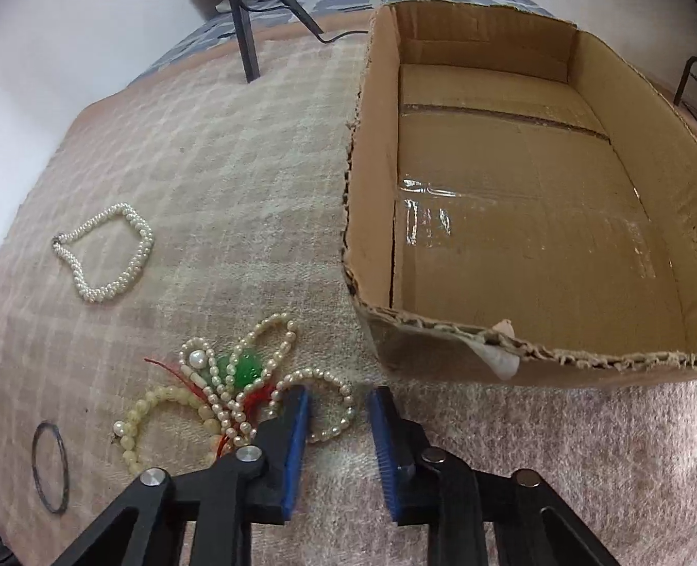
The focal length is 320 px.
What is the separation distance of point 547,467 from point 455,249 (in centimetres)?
9.7

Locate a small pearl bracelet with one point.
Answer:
[318, 374]

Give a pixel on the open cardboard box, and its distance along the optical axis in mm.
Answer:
[512,222], 131 mm

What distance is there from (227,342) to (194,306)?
0.030m

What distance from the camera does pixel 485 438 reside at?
0.324ft

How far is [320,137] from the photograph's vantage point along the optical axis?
0.624 ft

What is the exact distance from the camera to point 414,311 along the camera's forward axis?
0.119m

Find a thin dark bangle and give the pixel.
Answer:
(50, 465)

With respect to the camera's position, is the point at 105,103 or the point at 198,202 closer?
the point at 198,202

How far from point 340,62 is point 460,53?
0.113m

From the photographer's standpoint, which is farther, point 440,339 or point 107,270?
point 107,270

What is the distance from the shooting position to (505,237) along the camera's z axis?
127mm

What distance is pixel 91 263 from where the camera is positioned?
186 mm

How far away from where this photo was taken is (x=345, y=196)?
7.5 cm

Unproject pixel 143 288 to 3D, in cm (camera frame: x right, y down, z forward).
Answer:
(-12.1, 0.1, 16.0)

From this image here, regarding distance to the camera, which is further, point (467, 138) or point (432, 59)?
point (432, 59)

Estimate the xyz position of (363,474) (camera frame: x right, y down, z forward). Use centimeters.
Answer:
(0.6, 6.9, 10.1)

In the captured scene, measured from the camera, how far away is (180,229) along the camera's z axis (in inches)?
6.92

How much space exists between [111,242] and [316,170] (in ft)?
0.539

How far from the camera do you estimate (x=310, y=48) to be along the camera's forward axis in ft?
0.945
